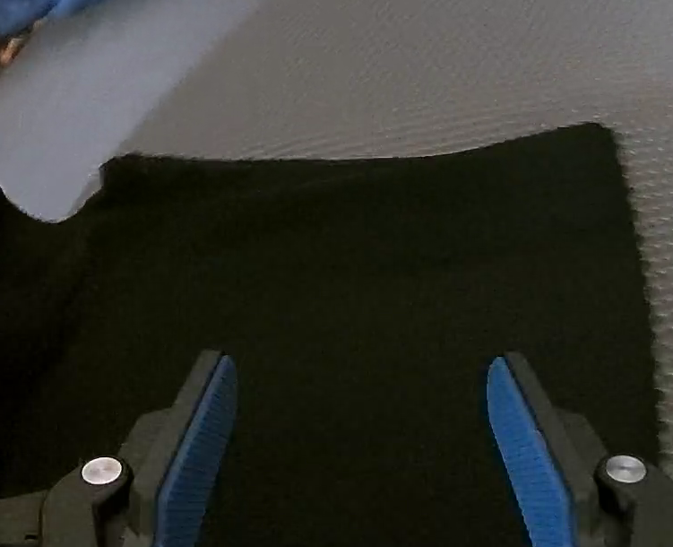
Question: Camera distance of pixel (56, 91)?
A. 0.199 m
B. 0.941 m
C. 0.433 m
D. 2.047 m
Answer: C.

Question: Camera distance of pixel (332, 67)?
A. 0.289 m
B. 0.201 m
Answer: A.

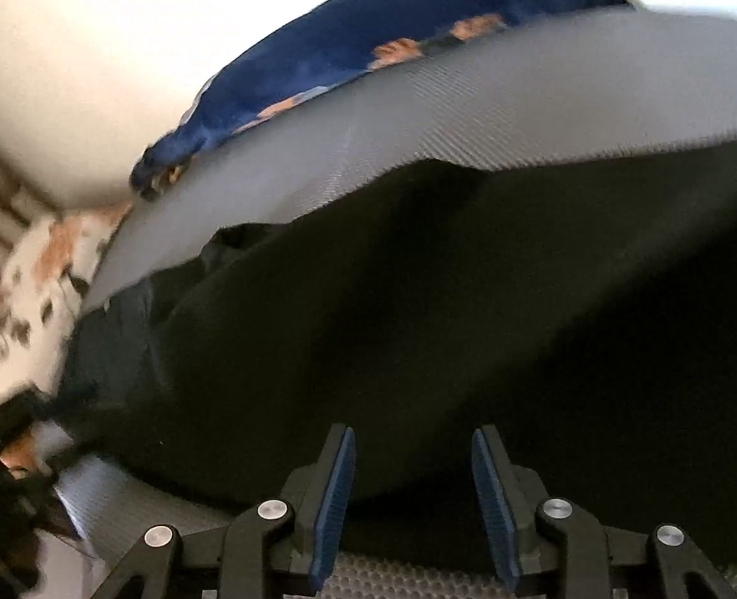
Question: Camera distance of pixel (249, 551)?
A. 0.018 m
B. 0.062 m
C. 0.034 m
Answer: B.

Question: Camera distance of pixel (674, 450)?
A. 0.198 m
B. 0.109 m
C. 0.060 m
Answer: B.

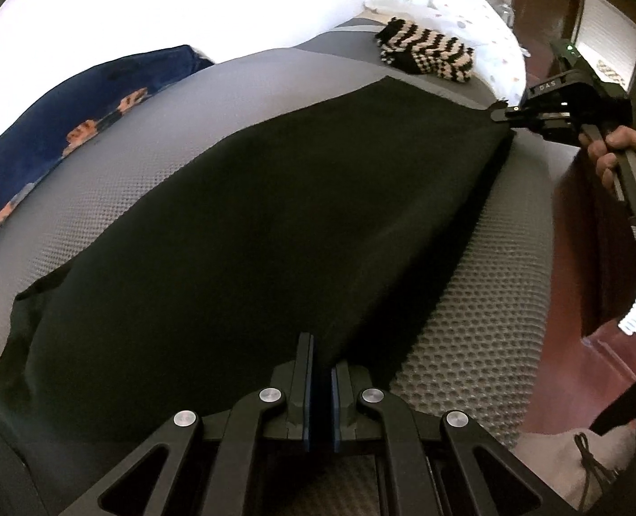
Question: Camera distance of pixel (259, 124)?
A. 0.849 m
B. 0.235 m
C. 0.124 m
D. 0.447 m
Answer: B.

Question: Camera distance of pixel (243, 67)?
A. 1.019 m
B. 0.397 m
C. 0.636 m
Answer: B.

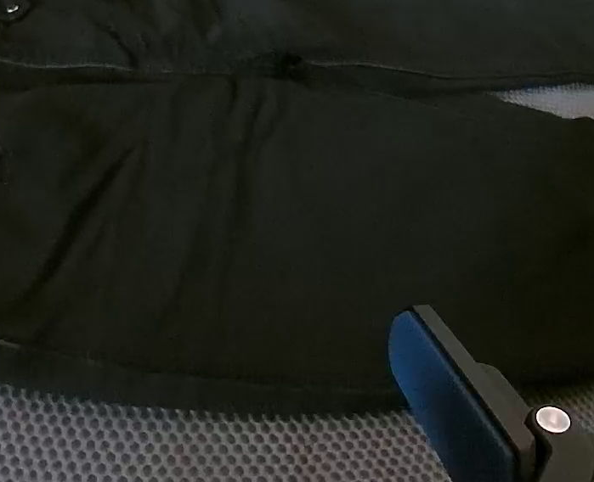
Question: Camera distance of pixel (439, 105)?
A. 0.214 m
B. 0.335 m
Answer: B.

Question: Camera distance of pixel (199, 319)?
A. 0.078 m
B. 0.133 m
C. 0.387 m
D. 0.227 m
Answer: D.

